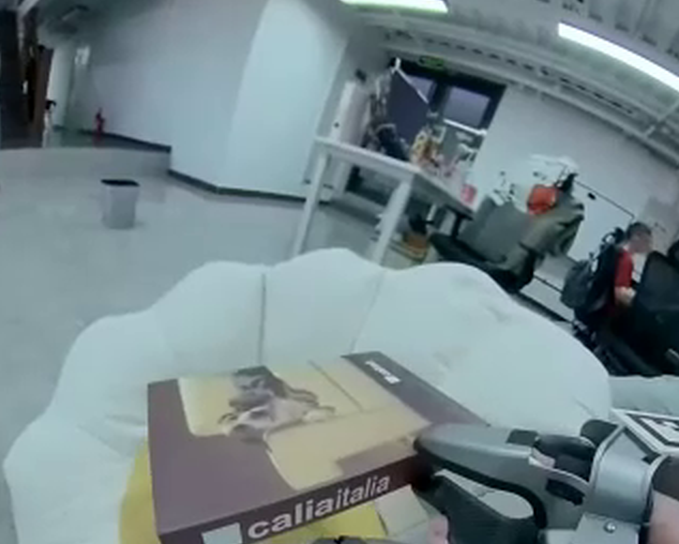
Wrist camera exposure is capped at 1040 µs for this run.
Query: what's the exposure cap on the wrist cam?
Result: The wrist camera exposure is capped at 1040 µs.
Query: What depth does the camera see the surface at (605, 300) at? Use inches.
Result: 88.2
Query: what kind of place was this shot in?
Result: indoor open office or workshop space
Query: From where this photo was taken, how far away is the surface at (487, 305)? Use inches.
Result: 18.8
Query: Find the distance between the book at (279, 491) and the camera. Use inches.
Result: 5.3
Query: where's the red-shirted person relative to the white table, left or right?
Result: to the right of it
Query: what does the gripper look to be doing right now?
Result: gripping a box or book
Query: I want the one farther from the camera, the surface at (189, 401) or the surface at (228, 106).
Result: surface at (228, 106)
